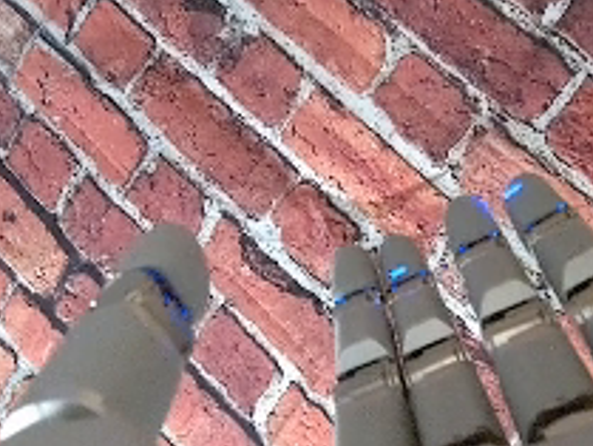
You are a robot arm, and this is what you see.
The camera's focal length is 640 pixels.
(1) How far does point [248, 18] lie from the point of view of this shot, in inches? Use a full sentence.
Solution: From where the picture was taken, point [248, 18] is about 24.5in away.
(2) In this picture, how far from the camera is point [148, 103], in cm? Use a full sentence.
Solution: From the lens, point [148, 103] is about 65.7cm away.
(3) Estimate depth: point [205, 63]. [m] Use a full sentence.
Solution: The depth of point [205, 63] is 0.637m.
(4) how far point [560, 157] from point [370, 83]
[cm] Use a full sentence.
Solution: The 3D distance between point [560, 157] and point [370, 83] comes to 17.5cm.
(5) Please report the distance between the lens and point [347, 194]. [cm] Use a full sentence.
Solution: The depth of point [347, 194] is 57.2cm.
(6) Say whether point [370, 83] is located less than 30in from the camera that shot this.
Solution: yes
